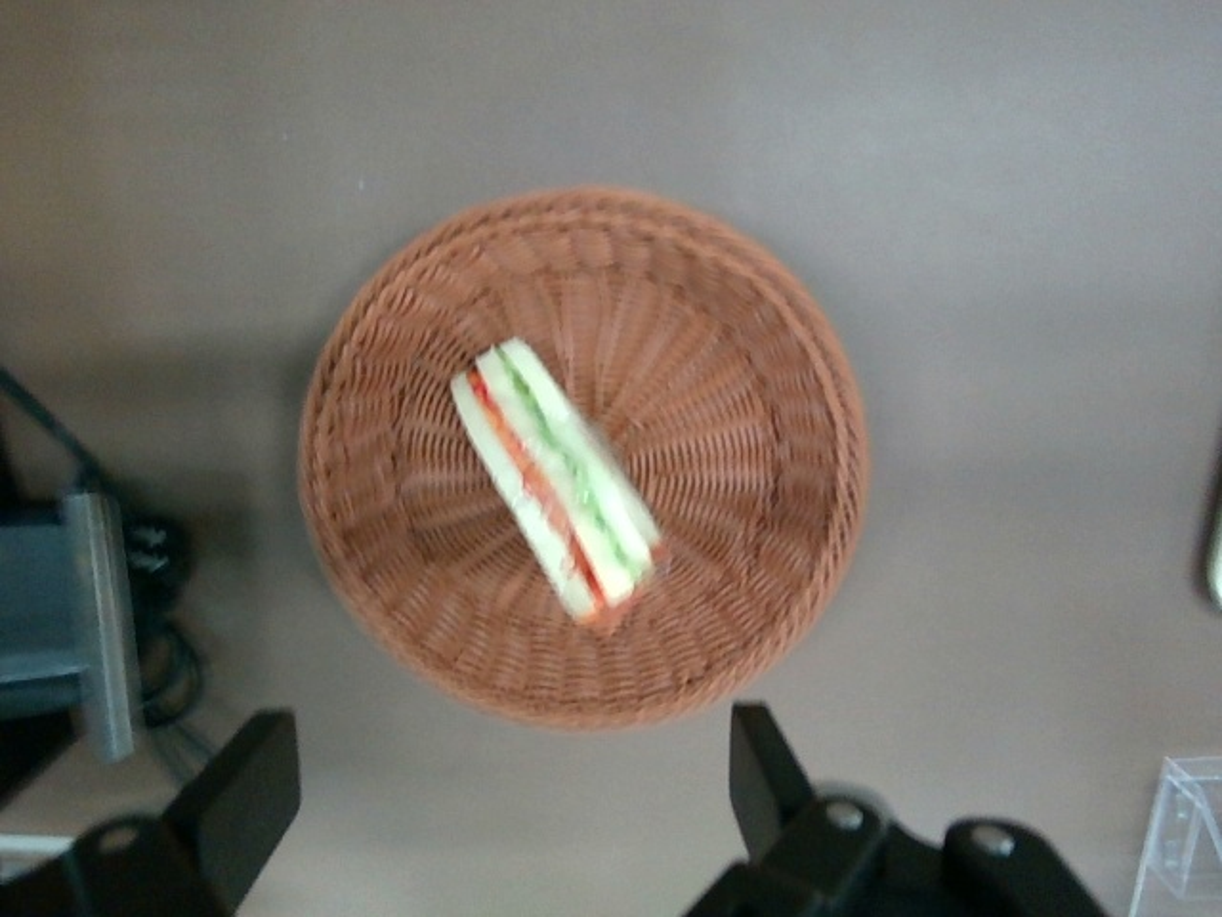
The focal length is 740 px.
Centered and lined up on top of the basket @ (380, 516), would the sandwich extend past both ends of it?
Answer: no
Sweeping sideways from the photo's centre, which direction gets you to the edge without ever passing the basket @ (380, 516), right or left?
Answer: right
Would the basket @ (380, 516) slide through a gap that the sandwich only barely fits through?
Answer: no
